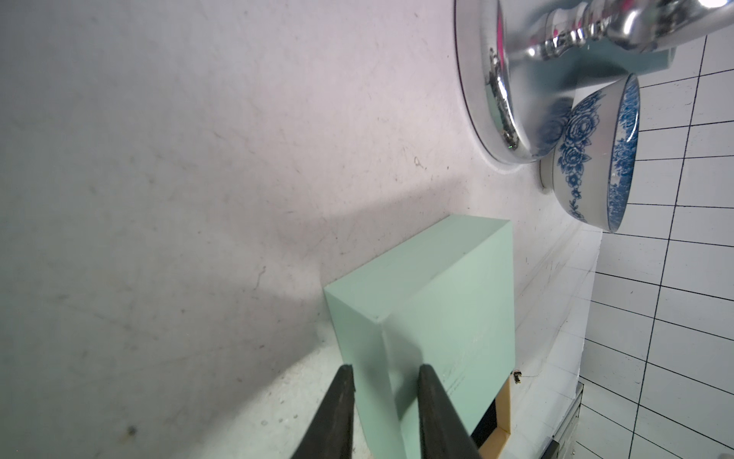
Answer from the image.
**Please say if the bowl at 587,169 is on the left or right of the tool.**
right

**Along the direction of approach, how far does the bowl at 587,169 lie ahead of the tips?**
12.8 centimetres

